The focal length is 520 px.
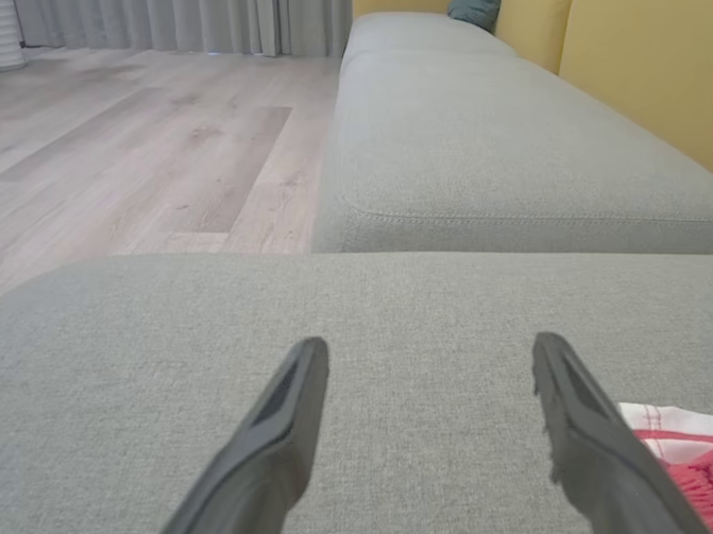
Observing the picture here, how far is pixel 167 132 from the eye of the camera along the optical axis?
199.0 cm

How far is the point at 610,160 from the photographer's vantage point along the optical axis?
650mm

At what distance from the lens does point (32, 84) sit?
2.643 m

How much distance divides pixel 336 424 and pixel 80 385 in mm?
143

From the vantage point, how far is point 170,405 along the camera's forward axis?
272mm

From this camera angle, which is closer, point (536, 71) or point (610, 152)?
point (610, 152)

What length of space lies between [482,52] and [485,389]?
140.3 cm

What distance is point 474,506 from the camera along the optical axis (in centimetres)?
20.5

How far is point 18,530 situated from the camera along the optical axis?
0.706ft

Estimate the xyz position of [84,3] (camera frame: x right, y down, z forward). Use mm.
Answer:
(-1647, -1608, 3483)

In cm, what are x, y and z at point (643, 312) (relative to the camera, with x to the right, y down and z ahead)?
(19.0, 3.0, 32.2)

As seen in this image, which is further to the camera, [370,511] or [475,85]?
[475,85]

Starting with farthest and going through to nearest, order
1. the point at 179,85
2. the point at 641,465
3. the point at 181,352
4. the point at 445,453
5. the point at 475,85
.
1. the point at 179,85
2. the point at 475,85
3. the point at 181,352
4. the point at 445,453
5. the point at 641,465

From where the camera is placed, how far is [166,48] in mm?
3586

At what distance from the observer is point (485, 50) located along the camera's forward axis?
5.016 ft

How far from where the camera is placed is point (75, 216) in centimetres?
136.9

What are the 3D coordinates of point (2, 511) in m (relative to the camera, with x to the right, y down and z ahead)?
(-0.147, 0.102, 0.224)

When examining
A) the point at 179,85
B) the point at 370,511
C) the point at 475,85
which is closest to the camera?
the point at 370,511

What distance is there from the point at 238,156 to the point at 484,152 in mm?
1243

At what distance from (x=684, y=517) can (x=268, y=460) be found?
57 mm

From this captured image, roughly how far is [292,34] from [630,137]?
3.161m

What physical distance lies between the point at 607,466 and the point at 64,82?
3135mm

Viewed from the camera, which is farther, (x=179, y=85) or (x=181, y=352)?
(x=179, y=85)
